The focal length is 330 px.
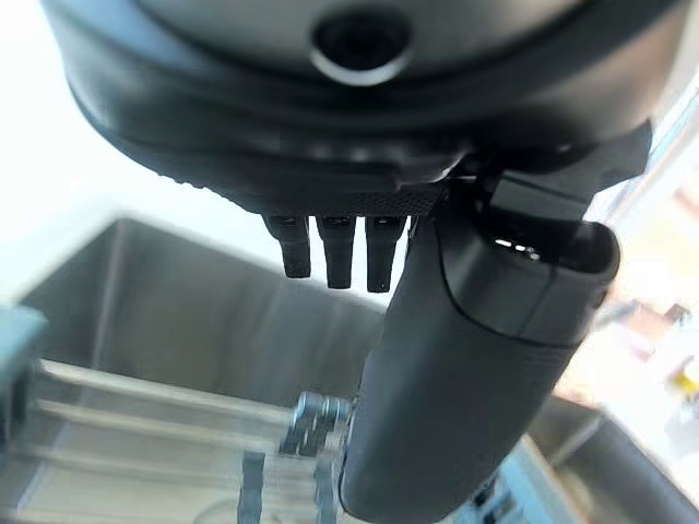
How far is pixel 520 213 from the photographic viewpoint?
0.215 feet

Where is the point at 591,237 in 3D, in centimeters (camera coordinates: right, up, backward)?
(4.5, 0.8, -6.7)

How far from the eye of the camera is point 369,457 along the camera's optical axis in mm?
96

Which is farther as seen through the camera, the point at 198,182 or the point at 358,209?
the point at 358,209

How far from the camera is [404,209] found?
0.083 m

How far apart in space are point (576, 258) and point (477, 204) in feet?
0.068

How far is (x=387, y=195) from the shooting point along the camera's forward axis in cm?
7.8

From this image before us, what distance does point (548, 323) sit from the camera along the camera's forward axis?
0.064 m

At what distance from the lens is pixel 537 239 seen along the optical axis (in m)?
0.064

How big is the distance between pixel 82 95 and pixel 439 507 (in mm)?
124

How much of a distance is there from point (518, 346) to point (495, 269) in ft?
0.059

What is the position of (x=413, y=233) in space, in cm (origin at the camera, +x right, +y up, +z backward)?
(1.3, 1.2, -9.3)

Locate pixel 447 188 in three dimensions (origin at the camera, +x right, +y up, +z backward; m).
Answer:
(0.018, 0.019, -0.073)

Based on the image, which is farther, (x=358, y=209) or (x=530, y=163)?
(x=358, y=209)

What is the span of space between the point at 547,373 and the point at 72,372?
29.6 cm

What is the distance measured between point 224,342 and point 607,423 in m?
0.598

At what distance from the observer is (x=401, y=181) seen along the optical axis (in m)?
0.064

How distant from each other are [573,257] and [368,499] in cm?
9.1

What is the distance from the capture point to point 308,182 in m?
0.063

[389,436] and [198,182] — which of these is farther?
[389,436]

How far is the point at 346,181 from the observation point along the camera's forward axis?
0.205 feet

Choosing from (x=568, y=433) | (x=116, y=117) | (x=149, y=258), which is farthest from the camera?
(x=568, y=433)

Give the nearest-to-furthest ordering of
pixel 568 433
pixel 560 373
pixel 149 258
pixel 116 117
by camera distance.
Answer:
1. pixel 116 117
2. pixel 560 373
3. pixel 149 258
4. pixel 568 433
